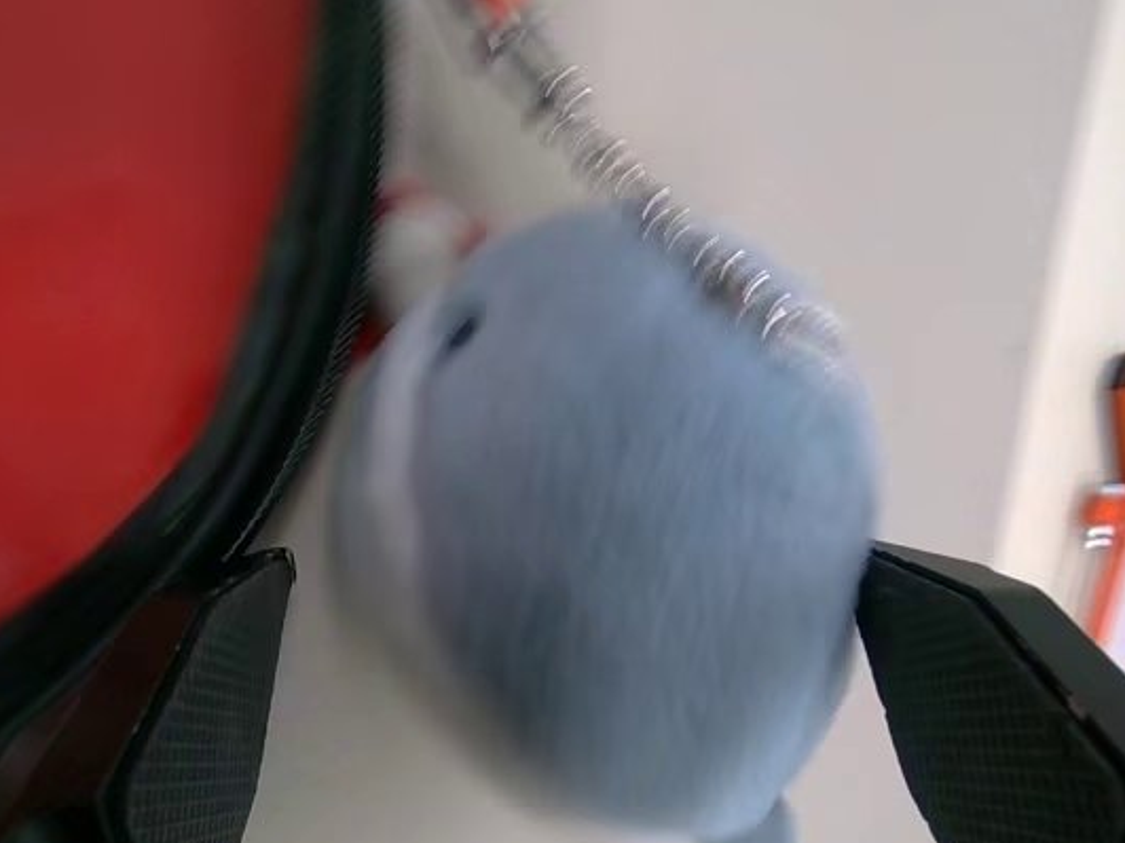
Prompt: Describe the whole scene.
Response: A blurry grey-blue rounded object with a paler side and a small dark spot, much like a plush toy, sits between two dark gripper fingers. A large red object with a black rim fills the left side, and a shiny coiled piece runs down from the top. The background is a pale surface, with some orange and black items at the right edge.

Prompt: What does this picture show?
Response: It shows a close-up of a soft-looking grey-blue object between dark gripper fingers, next to something red with a black rim.

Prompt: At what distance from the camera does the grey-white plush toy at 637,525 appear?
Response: about 85 millimetres

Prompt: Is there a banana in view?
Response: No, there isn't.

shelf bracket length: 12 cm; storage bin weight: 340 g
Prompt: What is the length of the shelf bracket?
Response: 12 cm

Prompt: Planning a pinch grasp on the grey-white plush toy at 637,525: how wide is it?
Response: about 62 millimetres

